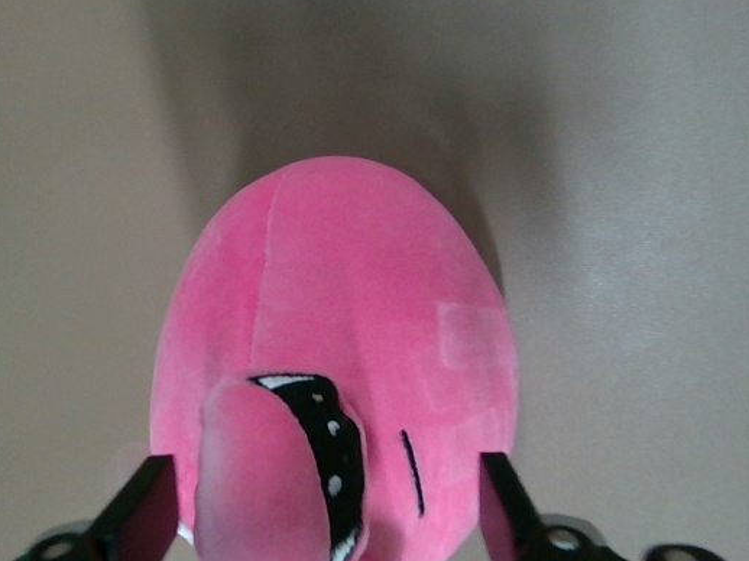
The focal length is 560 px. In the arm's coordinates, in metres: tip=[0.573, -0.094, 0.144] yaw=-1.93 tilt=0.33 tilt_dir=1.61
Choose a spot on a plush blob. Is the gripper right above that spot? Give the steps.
Plush blob: pixel (334, 388)
Where the gripper would land: (328, 467)
Offset right in the picture ≈ 0.003 m
Offset up in the picture ≈ 0.026 m
Picture right, in the arm's axes = (cos(yaw), sin(yaw)) = (cos(-1.93), sin(-1.93)) = (-0.352, -0.936)
Picture up, in the arm's axes = (-sin(yaw), cos(yaw)) = (0.936, -0.352)
Move = offset right × picture right + offset up × picture up = 0.003 × (-0.352, -0.936) + 0.026 × (0.936, -0.352) = (0.023, -0.012) m
New position = tip + move = (0.573, -0.094) + (0.023, -0.012) = (0.596, -0.106) m
Distance to move = √(0.023² + (-0.012)²) = 0.026 m
Lined up (within 0.02 m)? 0.026 ≥ 0.02, so no
